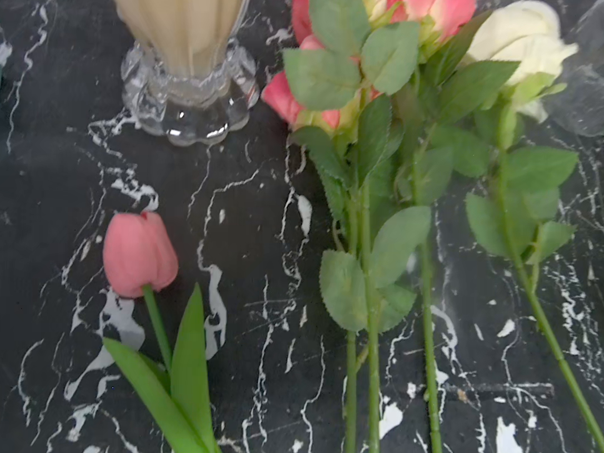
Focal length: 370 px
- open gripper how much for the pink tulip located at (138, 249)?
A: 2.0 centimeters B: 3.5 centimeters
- B
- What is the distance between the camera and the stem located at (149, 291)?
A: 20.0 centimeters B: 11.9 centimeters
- A
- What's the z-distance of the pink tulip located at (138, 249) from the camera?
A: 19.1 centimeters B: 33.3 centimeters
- A
